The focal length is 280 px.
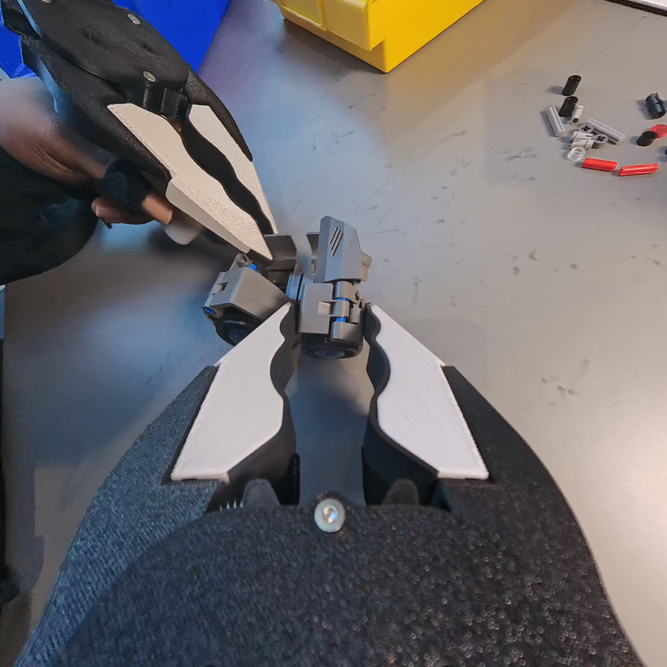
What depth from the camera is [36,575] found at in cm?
16.5

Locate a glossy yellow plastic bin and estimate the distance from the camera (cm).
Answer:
(379, 29), 20.6 cm

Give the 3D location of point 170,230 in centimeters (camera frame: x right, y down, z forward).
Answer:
(-10.7, -6.8, 18.3)

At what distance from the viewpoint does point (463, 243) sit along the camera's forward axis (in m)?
0.17

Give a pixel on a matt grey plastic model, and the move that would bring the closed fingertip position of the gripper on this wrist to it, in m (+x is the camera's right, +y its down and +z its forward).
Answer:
(324,288), offset (-0.004, -0.006, -0.024)

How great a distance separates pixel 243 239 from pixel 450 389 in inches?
5.48

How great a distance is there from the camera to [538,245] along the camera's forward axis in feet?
0.52

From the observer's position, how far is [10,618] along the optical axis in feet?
0.53

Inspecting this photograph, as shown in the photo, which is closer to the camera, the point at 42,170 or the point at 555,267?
the point at 555,267

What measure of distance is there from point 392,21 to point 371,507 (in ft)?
1.01

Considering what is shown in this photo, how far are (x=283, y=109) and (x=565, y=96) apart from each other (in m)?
0.22

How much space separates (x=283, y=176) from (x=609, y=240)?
0.22 m

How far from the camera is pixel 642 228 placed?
0.15 m

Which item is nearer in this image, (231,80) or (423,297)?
(423,297)

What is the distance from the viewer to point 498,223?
0.17m

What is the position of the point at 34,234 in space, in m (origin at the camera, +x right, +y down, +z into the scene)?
(-0.258, -0.085, 0.242)

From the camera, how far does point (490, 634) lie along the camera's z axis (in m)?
0.04

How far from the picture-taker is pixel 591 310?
14.1 centimetres

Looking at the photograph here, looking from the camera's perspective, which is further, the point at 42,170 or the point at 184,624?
the point at 42,170
